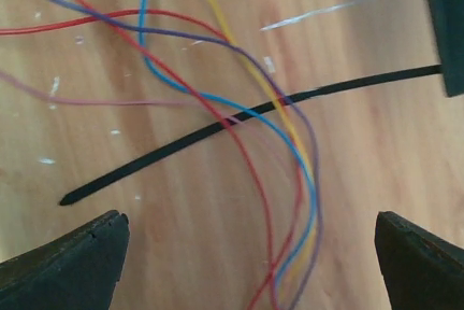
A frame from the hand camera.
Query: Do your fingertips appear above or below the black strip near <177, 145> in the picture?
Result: In the picture, the fingertips are below the black strip near <177, 145>.
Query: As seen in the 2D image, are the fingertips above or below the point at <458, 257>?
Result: In the 2D image, the fingertips are above the point at <458, 257>.
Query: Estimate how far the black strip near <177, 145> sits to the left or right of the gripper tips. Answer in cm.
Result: Measured sideways from the fingers, the position of the black strip near <177, 145> is 2.9 centimetres to the left.
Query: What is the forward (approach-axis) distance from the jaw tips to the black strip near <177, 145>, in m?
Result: Depth-wise, along the approach, the black strip near <177, 145> lies in front of the fingers by 0.052 metres.
